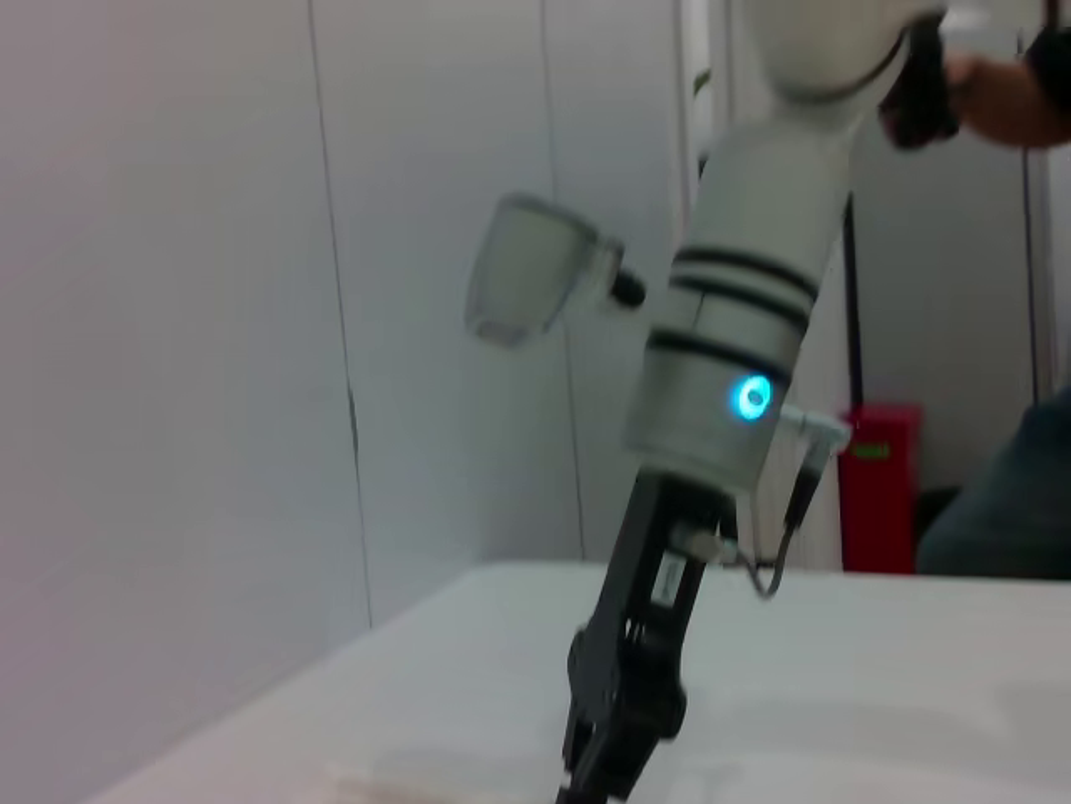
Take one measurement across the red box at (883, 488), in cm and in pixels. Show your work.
True span ≈ 21.3 cm
Opposite edges: (841, 487), (918, 490)
Span in the image = √((918 − 841)² + (490 − 487)²) = 77 px
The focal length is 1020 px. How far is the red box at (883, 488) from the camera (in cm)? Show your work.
Distance = focal length × true span / span in the image = 1020 × 21.3 / 77 = 282.2 cm
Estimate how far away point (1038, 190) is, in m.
2.93
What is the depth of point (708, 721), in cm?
56.0
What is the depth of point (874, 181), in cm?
308.5
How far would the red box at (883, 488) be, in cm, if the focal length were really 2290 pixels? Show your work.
Distance = focal length × true span / span in the image = 2290 × 21.3 / 77 = 633.5 cm
